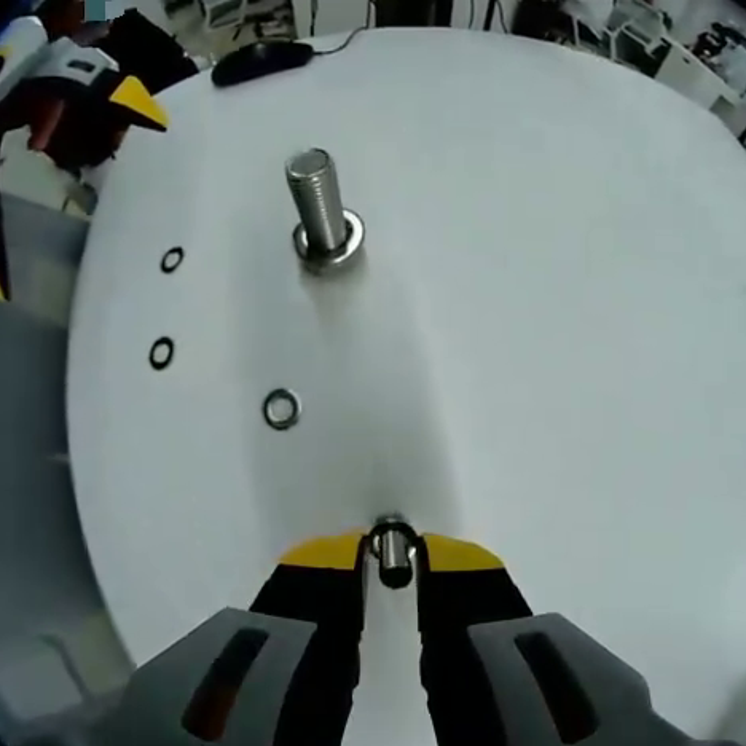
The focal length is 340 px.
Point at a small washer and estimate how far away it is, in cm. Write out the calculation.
Location: (282, 407)
Edges: (281, 389), (281, 429)
Span in pixels = 429 - 389 = 40 px
True span ≈ 1.9 cm
Depth = focal length × true span / span in pixels = 340 × 1.9 / 40 = 16.1 cm
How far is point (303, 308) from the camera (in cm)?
16.2
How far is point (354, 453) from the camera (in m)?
0.148
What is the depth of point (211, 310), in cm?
16.4
